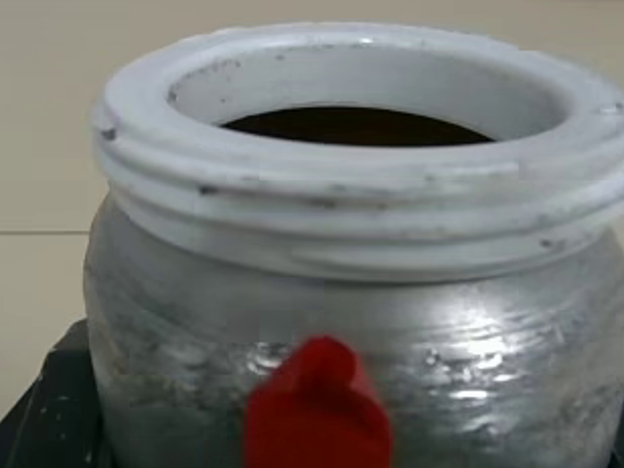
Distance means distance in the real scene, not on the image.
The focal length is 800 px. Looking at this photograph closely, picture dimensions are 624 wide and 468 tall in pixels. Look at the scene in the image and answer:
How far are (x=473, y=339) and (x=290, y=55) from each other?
0.113 feet

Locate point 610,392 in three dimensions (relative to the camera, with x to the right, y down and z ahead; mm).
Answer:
(23, 12, 63)

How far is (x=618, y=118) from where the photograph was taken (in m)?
0.065

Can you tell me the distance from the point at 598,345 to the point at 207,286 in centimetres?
3.0

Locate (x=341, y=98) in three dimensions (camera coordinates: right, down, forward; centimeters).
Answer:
(0.3, -1.3, 7.8)

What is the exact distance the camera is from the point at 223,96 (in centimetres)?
7.4

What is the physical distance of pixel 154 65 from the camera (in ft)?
0.228

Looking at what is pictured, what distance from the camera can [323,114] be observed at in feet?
0.256

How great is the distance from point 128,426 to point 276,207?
0.073ft

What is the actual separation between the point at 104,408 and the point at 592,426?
39 millimetres

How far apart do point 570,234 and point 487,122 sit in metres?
0.019

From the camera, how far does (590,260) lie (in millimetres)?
62

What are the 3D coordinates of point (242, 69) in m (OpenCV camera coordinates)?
(-0.007, -0.015, 0.075)

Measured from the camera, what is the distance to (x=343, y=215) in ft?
0.175

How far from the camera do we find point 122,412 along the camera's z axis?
0.202ft

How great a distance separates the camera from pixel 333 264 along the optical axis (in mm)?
54

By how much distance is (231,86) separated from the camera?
74 mm
